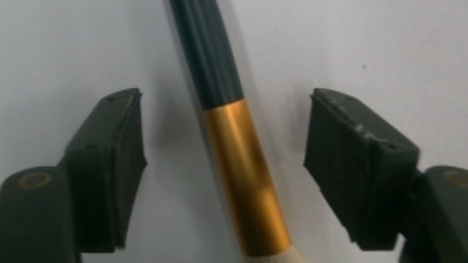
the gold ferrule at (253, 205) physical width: 0.5 inches
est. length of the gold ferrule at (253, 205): 1.8 inches
